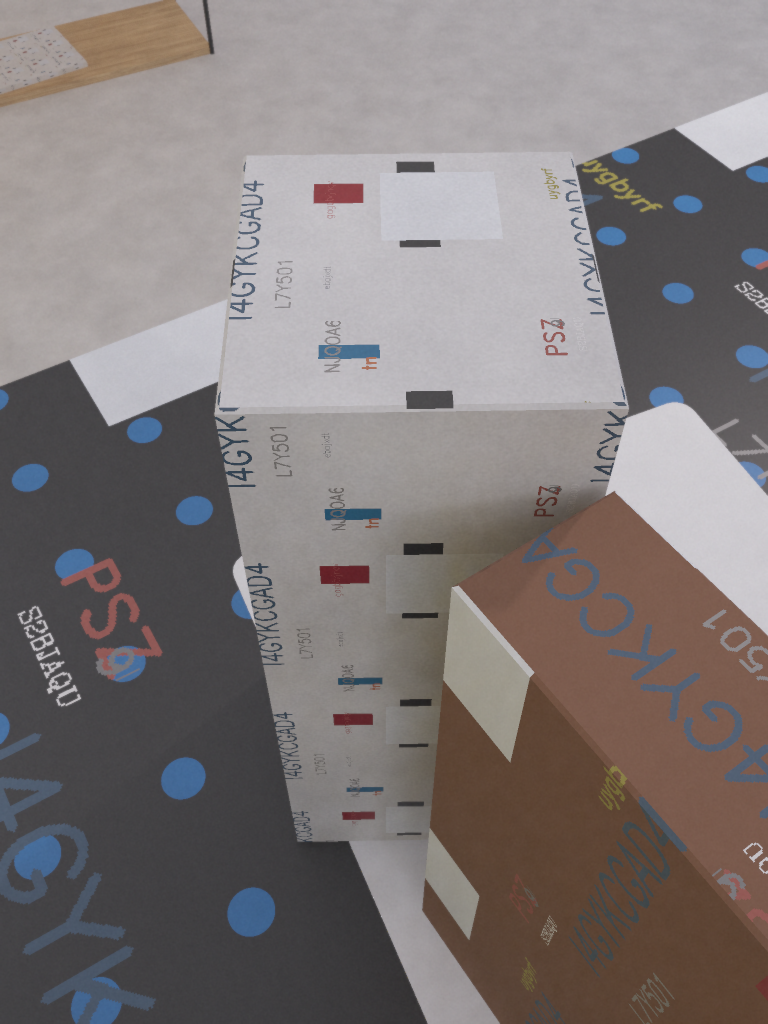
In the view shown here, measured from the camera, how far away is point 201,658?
14.36 inches

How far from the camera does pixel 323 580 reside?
0.206 metres

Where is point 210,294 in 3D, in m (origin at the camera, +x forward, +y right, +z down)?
(1.605, -0.271, -0.340)

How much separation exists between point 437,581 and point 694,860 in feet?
0.264

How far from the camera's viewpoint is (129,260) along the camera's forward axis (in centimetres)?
165.5

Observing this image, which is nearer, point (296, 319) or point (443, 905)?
point (296, 319)

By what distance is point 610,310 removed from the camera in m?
0.476

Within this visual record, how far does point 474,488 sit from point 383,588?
0.036 m

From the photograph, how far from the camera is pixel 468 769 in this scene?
207mm

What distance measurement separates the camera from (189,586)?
38.3 cm

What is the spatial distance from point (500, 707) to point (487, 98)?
1.953 m

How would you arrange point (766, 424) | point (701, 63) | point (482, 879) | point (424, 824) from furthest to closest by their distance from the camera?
point (701, 63) > point (766, 424) > point (424, 824) > point (482, 879)

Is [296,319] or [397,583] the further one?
[397,583]

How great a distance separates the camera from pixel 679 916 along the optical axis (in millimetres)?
153

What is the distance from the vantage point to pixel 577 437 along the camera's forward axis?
0.173m

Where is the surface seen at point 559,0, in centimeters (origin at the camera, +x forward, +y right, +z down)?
(217.1, 37.1, -108.2)

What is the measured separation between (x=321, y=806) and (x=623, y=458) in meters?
0.199
